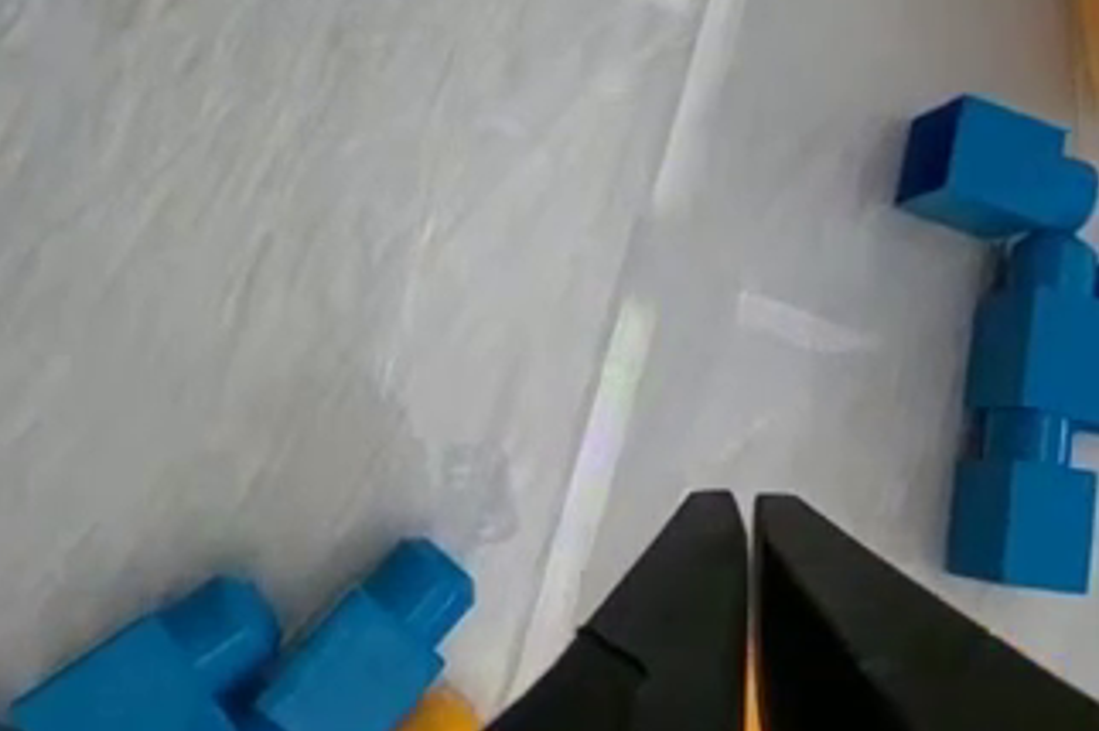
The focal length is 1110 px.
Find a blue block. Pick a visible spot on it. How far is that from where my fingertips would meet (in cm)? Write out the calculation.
Where the fingertips would meet: pixel (739, 546), depth ≈ 10.9 cm
Blue block: pixel (994, 182), depth ≈ 33.8 cm
Forward = object depth - fingertip depth = 33.8 - 10.9 = 22.9 cm
Right of the fingertips ≈ 10.0 cm
Down from the fingertips ≈ -7.2 cm
Distance = √(forward² + right² + down²) = √(22.9² + 10.0² + (-7.2)²) = 26.0 cm
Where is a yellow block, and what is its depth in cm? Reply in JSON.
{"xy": [435, 725], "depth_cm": 29.2}
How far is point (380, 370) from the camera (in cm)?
31.7
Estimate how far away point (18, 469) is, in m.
0.29
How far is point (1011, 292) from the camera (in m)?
0.35
